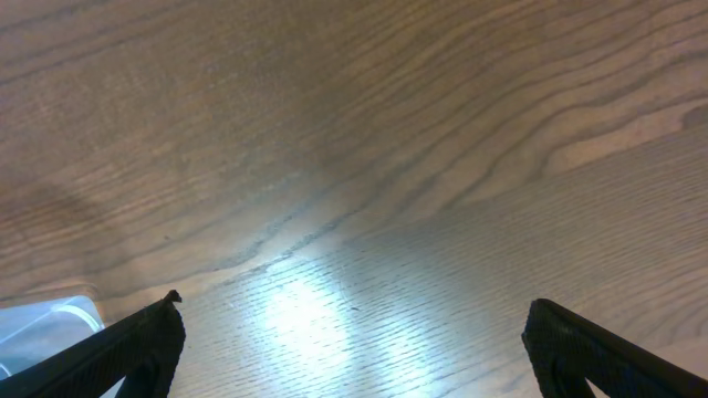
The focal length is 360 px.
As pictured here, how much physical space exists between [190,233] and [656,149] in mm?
355

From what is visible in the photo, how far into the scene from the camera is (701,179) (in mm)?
265

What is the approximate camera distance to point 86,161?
266 millimetres

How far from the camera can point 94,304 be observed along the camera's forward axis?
295mm

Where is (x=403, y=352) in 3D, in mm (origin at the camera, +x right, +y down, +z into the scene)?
(45, 131, 304)

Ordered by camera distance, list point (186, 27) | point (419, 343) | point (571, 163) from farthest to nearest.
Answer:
1. point (419, 343)
2. point (571, 163)
3. point (186, 27)

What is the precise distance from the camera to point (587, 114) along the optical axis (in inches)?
10.00

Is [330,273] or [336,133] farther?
[330,273]

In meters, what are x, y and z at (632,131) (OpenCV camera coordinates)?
(0.203, -0.048, 0.257)

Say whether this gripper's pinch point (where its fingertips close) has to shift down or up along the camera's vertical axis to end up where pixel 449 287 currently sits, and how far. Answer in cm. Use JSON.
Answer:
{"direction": "down", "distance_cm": 3.8}

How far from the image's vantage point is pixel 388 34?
0.242 metres

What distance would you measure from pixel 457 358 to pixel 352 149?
20.0 centimetres

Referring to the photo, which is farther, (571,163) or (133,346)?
(571,163)

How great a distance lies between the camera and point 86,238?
0.281m

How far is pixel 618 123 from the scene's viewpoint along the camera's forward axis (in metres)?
0.255

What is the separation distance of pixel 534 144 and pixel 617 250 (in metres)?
0.113

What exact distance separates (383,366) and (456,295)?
0.292ft

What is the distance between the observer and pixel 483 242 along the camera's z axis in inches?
10.99

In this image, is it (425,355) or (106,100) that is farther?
(425,355)

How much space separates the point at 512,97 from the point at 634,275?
0.179 metres

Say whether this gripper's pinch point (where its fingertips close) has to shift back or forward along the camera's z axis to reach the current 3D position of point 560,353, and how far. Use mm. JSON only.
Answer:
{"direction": "back", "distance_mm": 17}

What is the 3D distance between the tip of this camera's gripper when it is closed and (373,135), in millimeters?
183

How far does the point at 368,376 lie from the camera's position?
0.310m

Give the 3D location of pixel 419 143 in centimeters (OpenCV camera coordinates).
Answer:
(5.0, -3.9, 26.0)

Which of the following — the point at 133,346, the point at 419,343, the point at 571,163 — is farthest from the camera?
the point at 419,343

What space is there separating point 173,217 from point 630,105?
346 mm

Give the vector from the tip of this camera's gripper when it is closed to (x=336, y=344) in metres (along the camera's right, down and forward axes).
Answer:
(-0.011, 0.089, 0.208)
